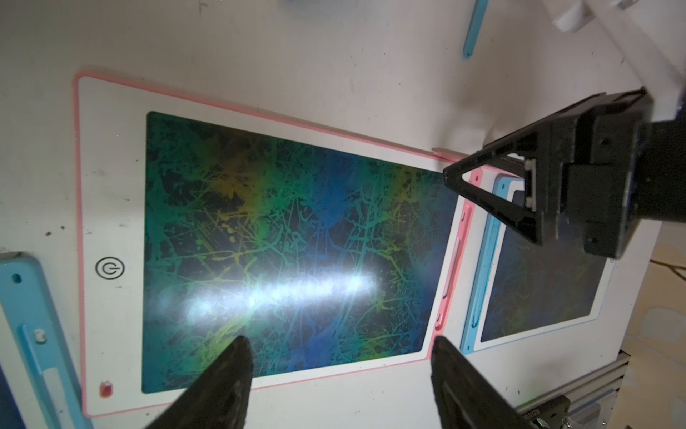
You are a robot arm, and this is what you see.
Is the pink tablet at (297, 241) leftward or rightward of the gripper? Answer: Left
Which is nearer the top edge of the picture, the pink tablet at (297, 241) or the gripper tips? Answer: The pink tablet at (297, 241)
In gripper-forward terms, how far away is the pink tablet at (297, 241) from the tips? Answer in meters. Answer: Around 0.085 m
